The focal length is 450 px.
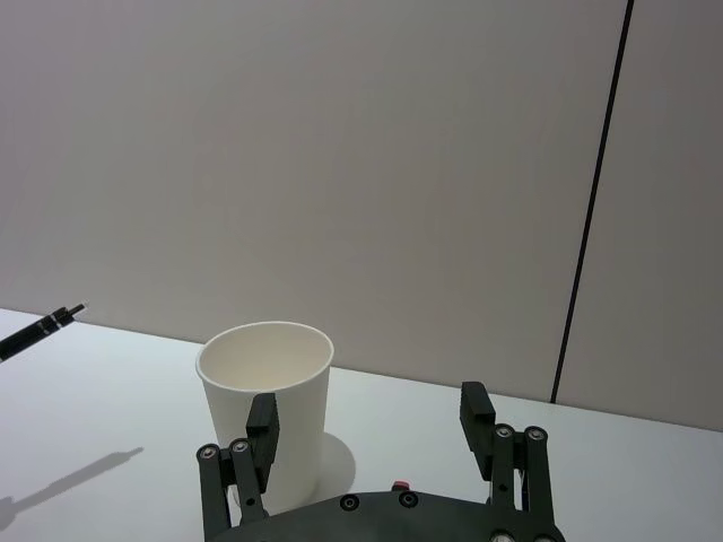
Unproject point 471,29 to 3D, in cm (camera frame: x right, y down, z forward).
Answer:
(8.4, -18.0, 32.9)

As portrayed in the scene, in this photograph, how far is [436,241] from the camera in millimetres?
392

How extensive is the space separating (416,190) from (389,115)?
2.59 inches

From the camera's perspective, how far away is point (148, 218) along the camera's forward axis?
47.8 cm

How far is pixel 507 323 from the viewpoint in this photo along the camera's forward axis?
1.306 ft

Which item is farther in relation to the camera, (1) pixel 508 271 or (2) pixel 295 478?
(1) pixel 508 271

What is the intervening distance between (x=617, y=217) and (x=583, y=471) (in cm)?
19.9

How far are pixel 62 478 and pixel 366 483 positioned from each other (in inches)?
9.08

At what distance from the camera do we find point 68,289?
55.0cm

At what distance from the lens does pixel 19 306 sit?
1.931ft

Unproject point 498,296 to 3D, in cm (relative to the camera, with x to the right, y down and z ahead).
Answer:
(12.4, 2.2, 39.2)

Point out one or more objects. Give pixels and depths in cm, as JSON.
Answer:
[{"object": "cup", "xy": [298, 435], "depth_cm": 26.9}]

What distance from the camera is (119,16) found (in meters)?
0.407

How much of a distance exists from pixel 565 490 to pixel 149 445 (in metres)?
0.329

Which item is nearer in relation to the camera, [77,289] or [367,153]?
[367,153]

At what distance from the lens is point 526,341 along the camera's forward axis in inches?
15.70

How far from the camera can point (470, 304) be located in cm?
40.3

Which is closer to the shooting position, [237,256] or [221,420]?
[221,420]
